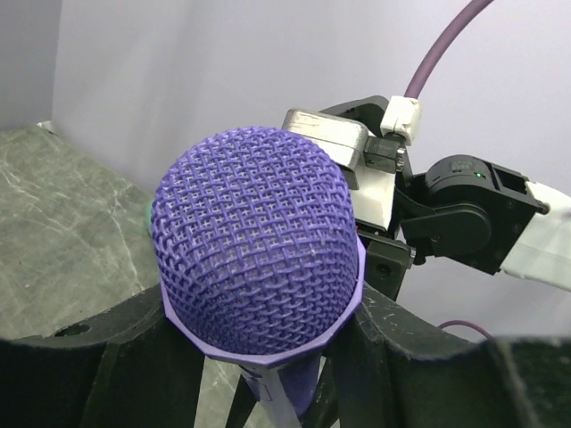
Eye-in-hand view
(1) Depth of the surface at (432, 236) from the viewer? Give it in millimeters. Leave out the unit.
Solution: 254
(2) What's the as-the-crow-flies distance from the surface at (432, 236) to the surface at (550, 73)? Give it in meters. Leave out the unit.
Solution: 0.371
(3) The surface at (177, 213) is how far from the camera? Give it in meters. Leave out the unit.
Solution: 0.076
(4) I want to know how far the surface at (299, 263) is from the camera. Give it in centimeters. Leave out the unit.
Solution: 7.3
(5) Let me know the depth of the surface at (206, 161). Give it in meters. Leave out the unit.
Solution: 0.079
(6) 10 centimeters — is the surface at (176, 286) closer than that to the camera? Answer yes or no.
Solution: Yes.
